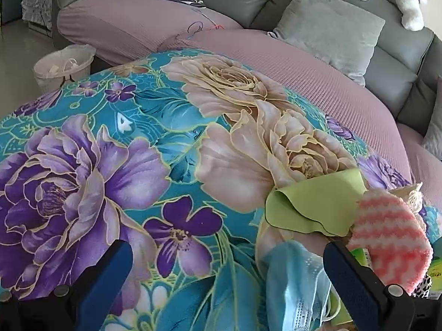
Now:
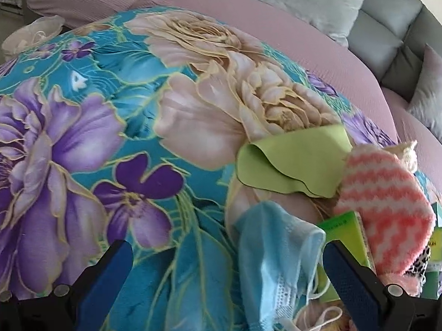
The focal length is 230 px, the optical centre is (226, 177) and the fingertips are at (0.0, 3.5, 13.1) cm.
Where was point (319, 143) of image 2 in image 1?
[336, 188]
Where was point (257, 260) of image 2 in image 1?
[281, 288]
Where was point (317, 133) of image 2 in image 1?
[335, 178]
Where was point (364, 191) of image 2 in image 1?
[373, 231]
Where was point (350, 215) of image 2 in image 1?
[359, 251]
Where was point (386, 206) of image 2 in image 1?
[391, 243]
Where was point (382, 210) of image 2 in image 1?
[387, 247]
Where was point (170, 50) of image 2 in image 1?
[205, 99]
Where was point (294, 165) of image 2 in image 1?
[313, 208]
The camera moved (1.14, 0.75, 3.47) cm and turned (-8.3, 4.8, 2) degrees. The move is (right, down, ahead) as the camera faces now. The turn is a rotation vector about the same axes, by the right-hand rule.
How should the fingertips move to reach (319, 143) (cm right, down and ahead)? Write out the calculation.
Same point in image 1: (336, 188)
Lens distortion: too large to triangulate
Depth by eye ≈ 24.1 cm
Right of the camera ≈ 10.5 cm
Down from the camera ≈ -3.8 cm
Offset = (right, down, depth) − fingertips = (10.5, -3.8, 24.1) − (0.0, 3.5, 13.1) = (10.5, -7.3, 11.0) cm
Between the fingers? no
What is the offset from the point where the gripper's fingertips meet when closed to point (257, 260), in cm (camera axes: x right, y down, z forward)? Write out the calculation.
Same point in image 1: (281, 288)
Lens distortion: too large to triangulate
Depth by eye ≈ 12.5 cm
Right of the camera ≈ 1.8 cm
Down from the camera ≈ 4.8 cm
Offset = (right, down, depth) − fingertips = (1.8, 4.8, 12.5) − (0.0, 3.5, 13.1) = (1.8, 1.3, -0.6) cm
Between the fingers? maybe
